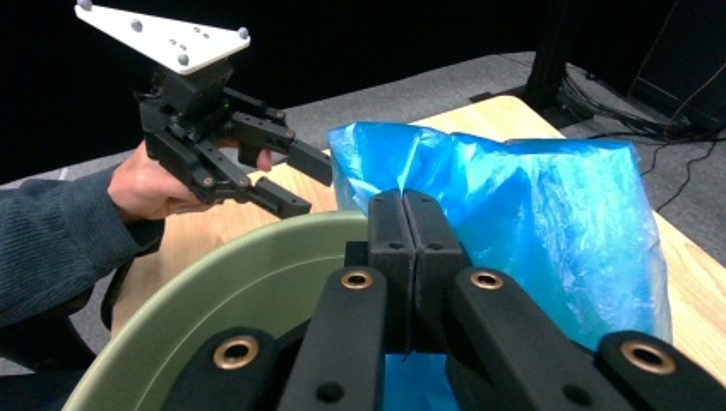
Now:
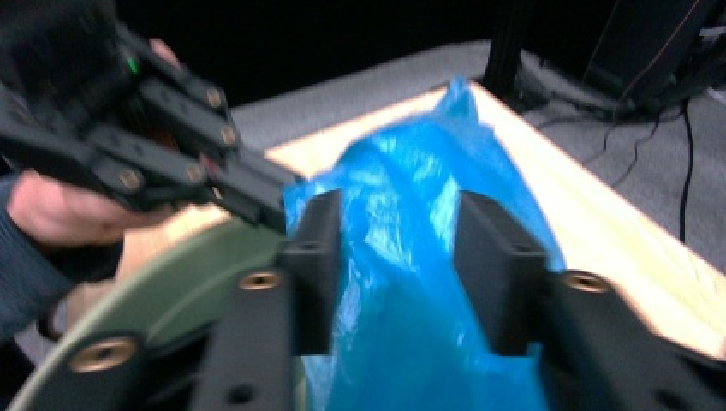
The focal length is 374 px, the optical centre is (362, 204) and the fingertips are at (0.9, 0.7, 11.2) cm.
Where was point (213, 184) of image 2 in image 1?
[252, 189]
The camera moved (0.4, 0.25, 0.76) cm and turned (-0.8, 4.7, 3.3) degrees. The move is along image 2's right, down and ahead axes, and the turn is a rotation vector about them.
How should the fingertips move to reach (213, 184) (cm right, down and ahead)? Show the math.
Same point in image 1: (252, 189)
Lens distortion: small
With the camera's turn undone = (252, 189) rotated by (0.8, -4.7, -3.3) degrees = (217, 191)
Disparity in y = 191 - 184 = 7 px, too small to triangulate
Estimated depth: about 14.6 cm
Right of the camera = (x - centre x) * depth / focal length = (213 - 362) * 14.6 / 374 = -5.8 cm
Down from the camera = (y - centre y) * depth / focal length = (184 - 204) * 14.6 / 374 = -0.8 cm
From the fingertips = (right, down, depth) - fingertips = (-5.8, -0.8, 14.6) - (0.9, 0.7, 11.2) = (-6.7, -1.5, 3.4) cm
Between the fingers? no
